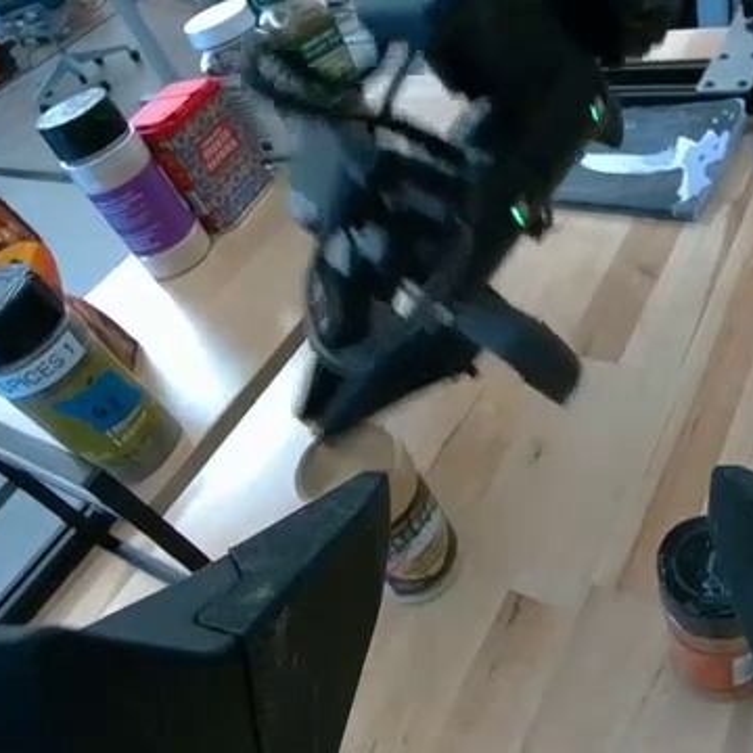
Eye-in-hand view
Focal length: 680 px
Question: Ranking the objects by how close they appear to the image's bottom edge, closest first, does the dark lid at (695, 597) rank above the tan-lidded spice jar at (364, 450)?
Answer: yes

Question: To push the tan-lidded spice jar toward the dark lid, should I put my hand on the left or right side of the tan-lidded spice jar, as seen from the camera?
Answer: left

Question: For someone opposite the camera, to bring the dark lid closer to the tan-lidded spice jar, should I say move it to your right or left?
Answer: right

